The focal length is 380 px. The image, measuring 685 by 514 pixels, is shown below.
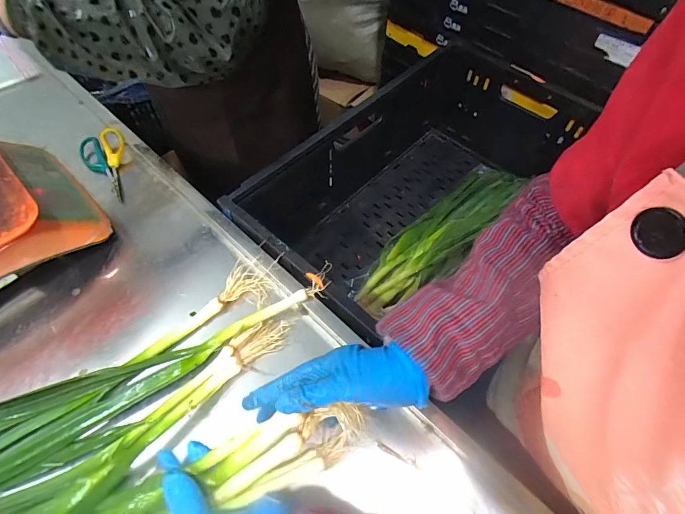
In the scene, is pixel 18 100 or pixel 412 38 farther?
pixel 412 38

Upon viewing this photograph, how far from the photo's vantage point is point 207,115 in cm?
62.5

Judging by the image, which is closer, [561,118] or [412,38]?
[561,118]

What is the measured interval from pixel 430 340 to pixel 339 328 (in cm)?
15.5

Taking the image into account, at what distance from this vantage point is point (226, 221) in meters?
0.55

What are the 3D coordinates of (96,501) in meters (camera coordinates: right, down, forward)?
(-0.228, 0.227, 0.354)

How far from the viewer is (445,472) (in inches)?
16.34

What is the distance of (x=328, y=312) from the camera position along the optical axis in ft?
1.57

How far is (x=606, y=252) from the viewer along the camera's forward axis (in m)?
0.20

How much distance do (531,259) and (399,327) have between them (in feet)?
0.44

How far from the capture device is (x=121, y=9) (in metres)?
0.40

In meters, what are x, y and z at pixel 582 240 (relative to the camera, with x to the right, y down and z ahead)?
(0.135, -0.009, 0.215)

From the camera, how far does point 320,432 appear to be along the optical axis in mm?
424

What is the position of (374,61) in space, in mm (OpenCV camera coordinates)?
(102, -617, 1203)

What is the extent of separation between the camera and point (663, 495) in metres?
0.17

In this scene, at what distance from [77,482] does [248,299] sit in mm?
249

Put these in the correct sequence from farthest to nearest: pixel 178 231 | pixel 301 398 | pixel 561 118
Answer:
1. pixel 561 118
2. pixel 178 231
3. pixel 301 398

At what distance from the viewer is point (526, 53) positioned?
782mm

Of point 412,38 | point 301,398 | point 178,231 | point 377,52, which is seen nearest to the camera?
point 301,398

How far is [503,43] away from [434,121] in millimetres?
201

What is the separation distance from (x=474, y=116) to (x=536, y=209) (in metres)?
0.59

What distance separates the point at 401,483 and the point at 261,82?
0.58 meters
